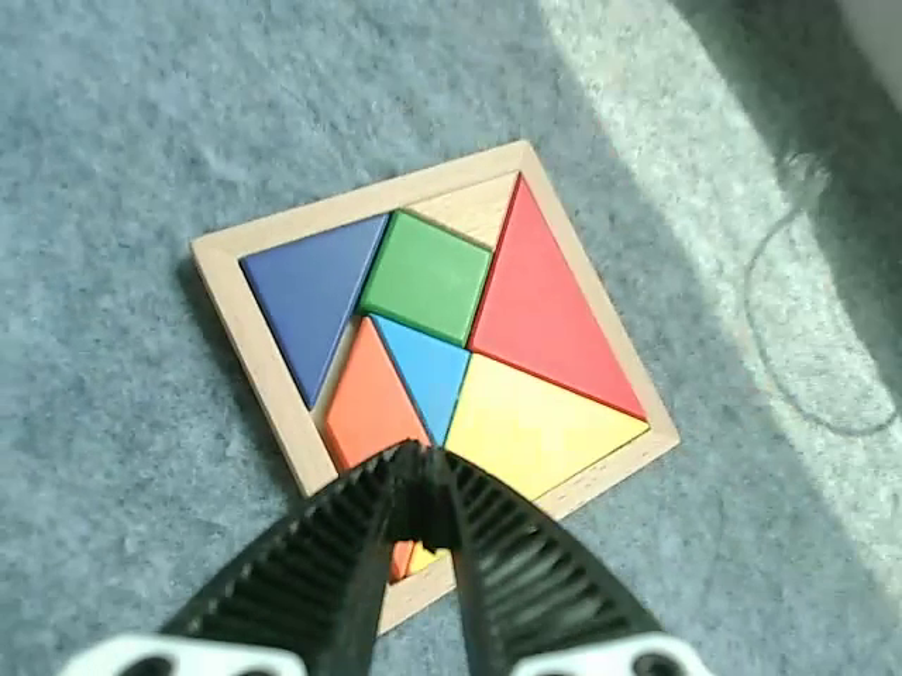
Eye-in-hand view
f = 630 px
(1) I'm about to grab the green square seen at column 427, row 275. How wide is it? I need it in cm.
Solution: 3.6 cm.
(2) How far does the camera sit from the yellow triangle seen at column 536, row 421? I need it in cm.
Solution: 20.2 cm.
(3) From the camera, how far is the red triangle seen at column 546, row 307? I need it in cm.
Solution: 21.4 cm.
(4) Give the depth of the light blue triangle seen at column 424, row 371 relative to the camera. I need it in cm.
Solution: 19.2 cm.
(5) Please tell me the depth of the square wooden tray seen at column 245, row 361 as seen from the camera. I need it in cm.
Solution: 17.5 cm.
